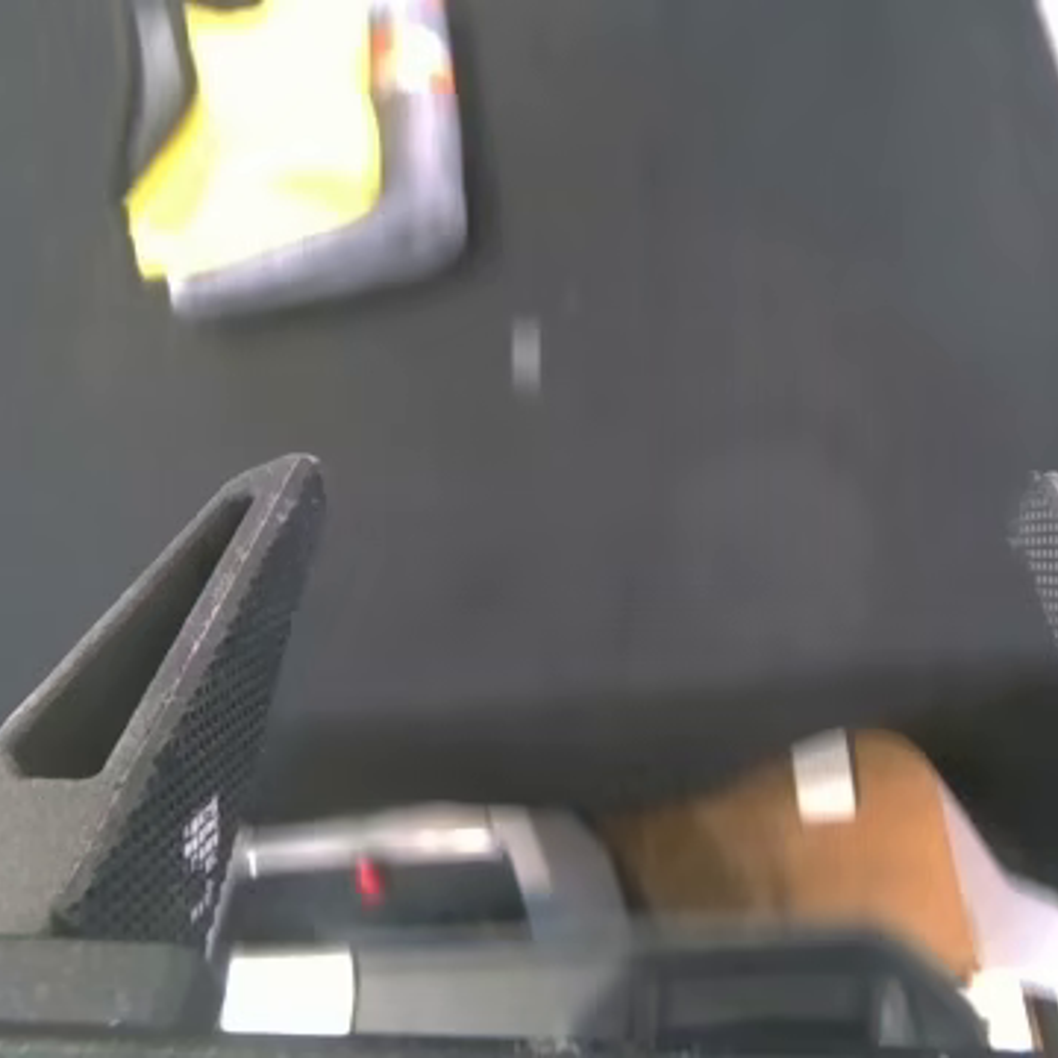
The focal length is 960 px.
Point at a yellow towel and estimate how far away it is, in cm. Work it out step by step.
Location: (260, 166)
Opposite edges: (169, 141), (377, 133)
Size in the image = √((377 − 169)² + (141 − 133)²) = 208 px
Real size ≈ 9.7 cm
Distance from the camera = focal length × real size ÷ size in the image = 960 × 9.7 ÷ 208 = 44.8 cm
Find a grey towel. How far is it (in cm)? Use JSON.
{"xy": [362, 257], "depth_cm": 49.1}
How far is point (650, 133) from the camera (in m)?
0.525
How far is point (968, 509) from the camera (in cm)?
41.8
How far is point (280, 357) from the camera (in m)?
0.507
